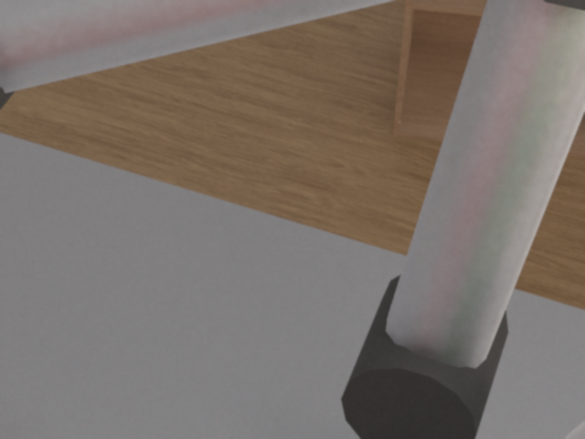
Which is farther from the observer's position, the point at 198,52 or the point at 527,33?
the point at 198,52

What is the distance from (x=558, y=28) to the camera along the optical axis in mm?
692

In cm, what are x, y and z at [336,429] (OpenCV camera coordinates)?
(3.2, 15.4, 108.4)

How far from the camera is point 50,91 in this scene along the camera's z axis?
255.1cm

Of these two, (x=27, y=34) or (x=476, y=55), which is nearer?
(x=476, y=55)

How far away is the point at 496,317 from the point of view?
2.791 ft

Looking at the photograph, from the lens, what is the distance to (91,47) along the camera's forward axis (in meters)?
0.789

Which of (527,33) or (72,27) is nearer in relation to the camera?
(527,33)

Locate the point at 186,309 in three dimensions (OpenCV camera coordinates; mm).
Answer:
(-84, 71, 1169)

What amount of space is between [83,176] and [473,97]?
60.4 cm

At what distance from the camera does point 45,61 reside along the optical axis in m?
0.807

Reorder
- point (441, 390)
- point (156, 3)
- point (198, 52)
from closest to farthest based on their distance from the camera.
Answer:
point (156, 3), point (441, 390), point (198, 52)

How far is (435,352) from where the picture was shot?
0.859 m

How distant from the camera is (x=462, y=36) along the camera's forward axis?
2667 millimetres

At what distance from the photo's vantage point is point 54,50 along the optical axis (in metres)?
0.798

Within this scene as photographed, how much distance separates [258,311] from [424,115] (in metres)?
1.394

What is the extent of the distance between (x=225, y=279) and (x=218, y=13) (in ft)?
1.553

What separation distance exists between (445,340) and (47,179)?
1.750 ft

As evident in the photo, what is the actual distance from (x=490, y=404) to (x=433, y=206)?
0.343 metres

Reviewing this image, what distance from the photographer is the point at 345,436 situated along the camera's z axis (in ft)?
3.542

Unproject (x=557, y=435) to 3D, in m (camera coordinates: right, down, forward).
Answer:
(0.194, 0.159, 1.087)

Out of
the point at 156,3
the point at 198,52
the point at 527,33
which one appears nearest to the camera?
the point at 527,33

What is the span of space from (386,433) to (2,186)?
1.664 ft
